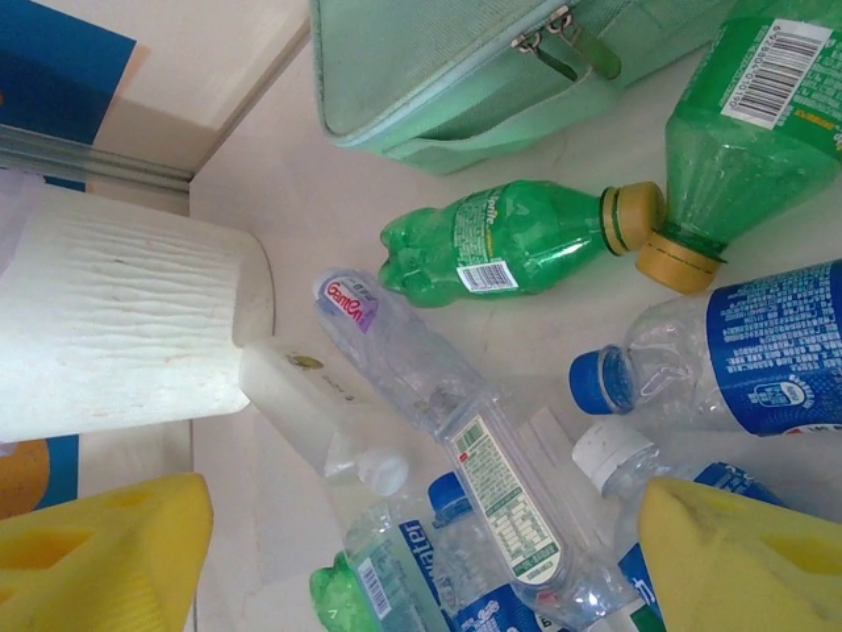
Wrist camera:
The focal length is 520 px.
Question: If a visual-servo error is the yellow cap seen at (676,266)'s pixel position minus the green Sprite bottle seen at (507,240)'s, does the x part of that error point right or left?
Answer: right

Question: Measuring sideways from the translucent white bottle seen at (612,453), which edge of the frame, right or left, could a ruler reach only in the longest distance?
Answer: left

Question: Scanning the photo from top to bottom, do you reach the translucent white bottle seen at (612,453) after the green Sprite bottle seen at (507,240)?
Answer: yes

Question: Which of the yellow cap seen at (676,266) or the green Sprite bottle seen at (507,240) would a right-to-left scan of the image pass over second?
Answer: the green Sprite bottle

